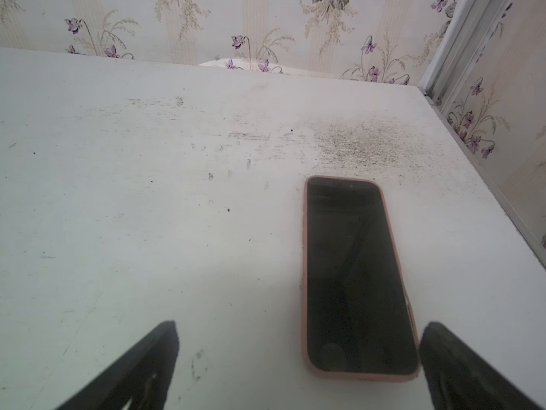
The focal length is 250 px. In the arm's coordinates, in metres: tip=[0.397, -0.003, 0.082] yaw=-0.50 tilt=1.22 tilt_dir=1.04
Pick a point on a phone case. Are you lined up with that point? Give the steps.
Phone case: pixel (341, 376)
Spot straight below the gripper: (281, 374)
Gap right in the picture: about 0.035 m
Gap up in the picture: about -0.001 m
Picture right, in the arm's axes = (cos(yaw), sin(yaw)) = (cos(-0.50), sin(-0.50)) = (0.878, -0.479)
Picture up, in the arm's axes = (-sin(yaw), cos(yaw)) = (0.479, 0.878)
Move = gap right * picture right + gap up * picture up = 0.035 * (0.878, -0.479) + (-0.001) * (0.479, 0.878) = (0.030, -0.018) m
Goal = tip + move = (0.397, -0.003) + (0.030, -0.018) = (0.427, -0.021) m
Length of the move = sqrt(0.030^2 + (-0.018)^2) = 0.035 m
Lined up (within 0.02 m)? 0.035 >= 0.02, so no
